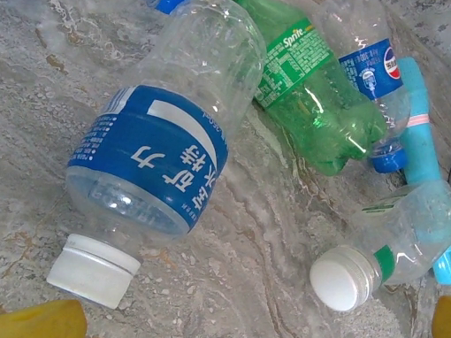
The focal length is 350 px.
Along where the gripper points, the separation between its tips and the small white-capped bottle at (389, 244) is 14 cm.
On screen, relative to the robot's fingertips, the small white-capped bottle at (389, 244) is higher.
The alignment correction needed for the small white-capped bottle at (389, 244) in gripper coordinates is 10 cm to the right and 7 cm down.
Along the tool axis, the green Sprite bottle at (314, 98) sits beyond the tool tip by 16 cm.
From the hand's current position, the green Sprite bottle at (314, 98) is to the right.
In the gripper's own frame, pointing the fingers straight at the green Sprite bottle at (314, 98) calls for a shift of 4 cm to the right and 3 cm up.
